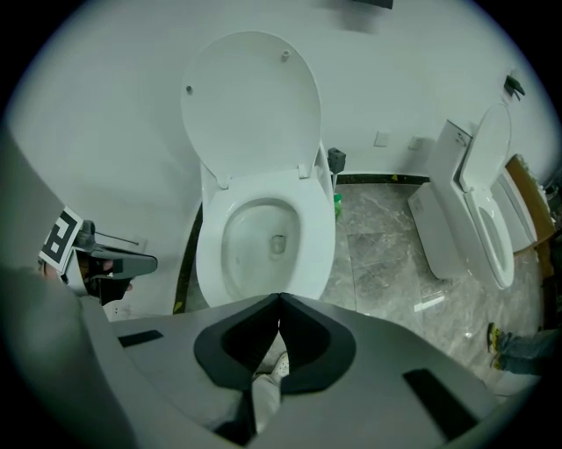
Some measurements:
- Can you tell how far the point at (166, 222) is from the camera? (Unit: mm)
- about 655 mm
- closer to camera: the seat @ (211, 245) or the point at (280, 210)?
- the seat @ (211, 245)
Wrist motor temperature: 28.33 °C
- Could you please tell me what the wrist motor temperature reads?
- The wrist motor temperature reads 28.33 °C.
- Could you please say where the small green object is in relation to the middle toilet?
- The small green object is on the floor next to the middle toilet, on its right side.
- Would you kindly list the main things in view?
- Toilets, a gripper, a black-and-white marker, wall outlets, a tiled floor, part of a person
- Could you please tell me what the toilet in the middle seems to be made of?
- White glazed ceramic
